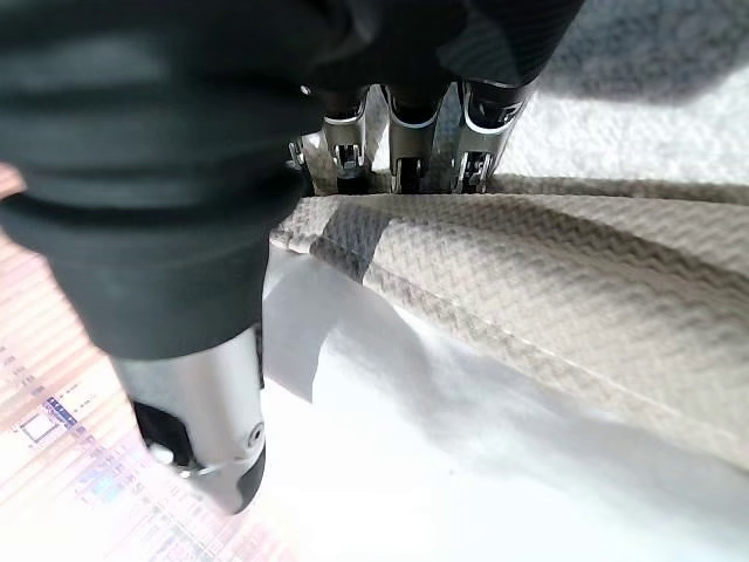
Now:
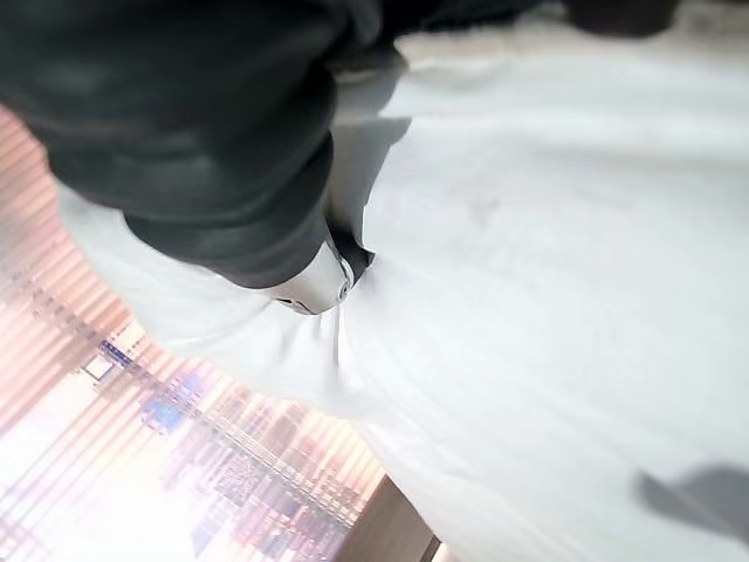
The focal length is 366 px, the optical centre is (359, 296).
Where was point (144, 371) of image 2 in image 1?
[88, 435]
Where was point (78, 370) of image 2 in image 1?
[16, 428]
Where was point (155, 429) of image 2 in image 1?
[89, 503]
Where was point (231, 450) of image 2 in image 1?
[172, 533]
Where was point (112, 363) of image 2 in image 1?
[55, 423]
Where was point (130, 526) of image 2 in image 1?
out of view
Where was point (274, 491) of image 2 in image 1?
out of view
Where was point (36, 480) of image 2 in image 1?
out of view
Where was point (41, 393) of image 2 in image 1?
out of view
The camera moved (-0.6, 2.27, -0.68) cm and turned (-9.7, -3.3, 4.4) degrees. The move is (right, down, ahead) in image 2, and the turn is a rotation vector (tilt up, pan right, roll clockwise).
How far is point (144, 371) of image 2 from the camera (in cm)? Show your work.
Match in image 1: (88, 435)
Lens distortion: small
Without the rotation = (88, 435) rotated by (9.7, 3.3, -4.4) degrees = (140, 382)
Parallax in y = 382 − 371 = 11 px
Pixels from centre = 382 − 296 = 86 px
Depth = (focal length × move down − pixels from centre × move ahead) / parallax = (366 × 2.27 − 86 × (-0.68)) / 11 = (830.82 − (-58.48)) / 11 = 889.3 / 11 = 80.8 cm
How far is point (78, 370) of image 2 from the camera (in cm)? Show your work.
Match in image 1: (16, 428)
Lens distortion: small
Without the rotation = (16, 428) rotated by (9.7, 3.3, -4.4) degrees = (76, 379)
Parallax in y = 379 − 370 = 9 px, too small to triangulate
Depth ≈ 78.3 cm
